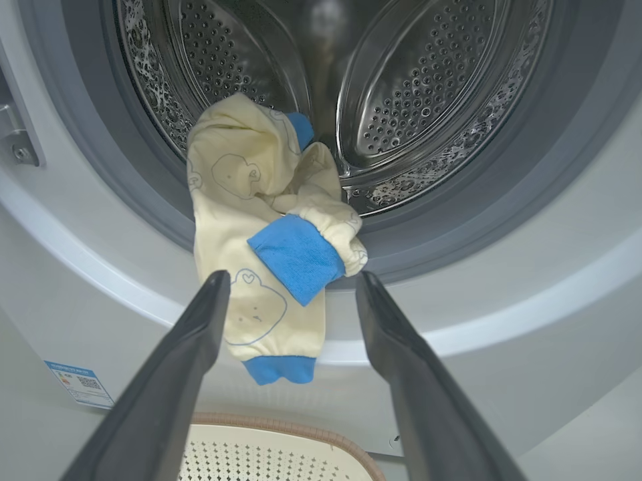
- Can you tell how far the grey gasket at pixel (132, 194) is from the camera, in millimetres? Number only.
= 223
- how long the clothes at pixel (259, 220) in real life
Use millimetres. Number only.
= 245
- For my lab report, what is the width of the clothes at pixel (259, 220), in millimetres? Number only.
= 119
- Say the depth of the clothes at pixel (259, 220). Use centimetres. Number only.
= 24.1
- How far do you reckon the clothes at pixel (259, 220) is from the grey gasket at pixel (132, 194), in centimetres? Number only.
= 8.9
